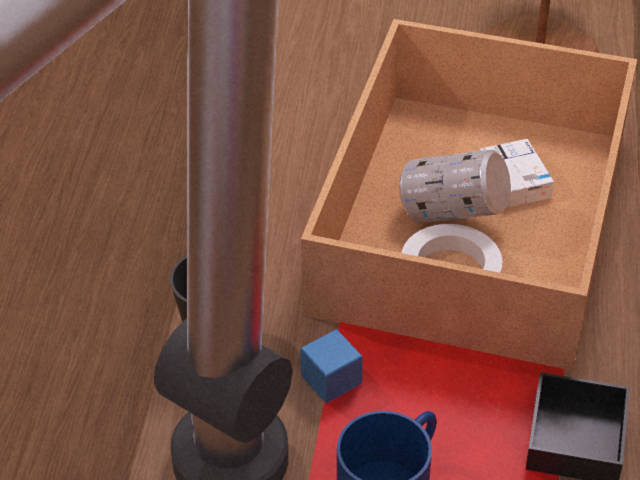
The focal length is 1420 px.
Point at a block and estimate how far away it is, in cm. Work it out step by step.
Pixel: (331, 366)
Edges: (317, 339), (346, 391)
Size in pixels = sqrt((346 - 317)^2 + (391 - 339)^2) = 60 px
Real size: about 6.3 cm
Depth = focal length * real size / size in pixels = 1420 * 6.3 / 60 = 149.1 cm
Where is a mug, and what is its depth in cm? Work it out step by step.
Pixel: (386, 447)
Edges: (337, 445), (431, 445)
Size in pixels = 431 - 337 = 94 px
Real size: about 8.9 cm
Depth = focal length * real size / size in pixels = 1420 * 8.9 / 94 = 134.4 cm
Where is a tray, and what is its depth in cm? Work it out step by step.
Pixel: (578, 428)
Edges: (532, 421), (625, 435)
Size in pixels = sqrt((625 - 532)^2 + (435 - 421)^2) = 94 px
Real size: about 9.6 cm
Depth = focal length * real size / size in pixels = 1420 * 9.6 / 94 = 145.0 cm
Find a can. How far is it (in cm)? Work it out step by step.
Pixel: (455, 186)
Edges: (400, 193), (510, 180)
Size in pixels = sqrt((510 - 400)^2 + (193 - 180)^2) = 111 px
Real size: about 12.7 cm
Depth = focal length * real size / size in pixels = 1420 * 12.7 / 111 = 162.5 cm
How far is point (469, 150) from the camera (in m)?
1.76
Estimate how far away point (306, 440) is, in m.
1.45
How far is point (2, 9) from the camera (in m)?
0.88
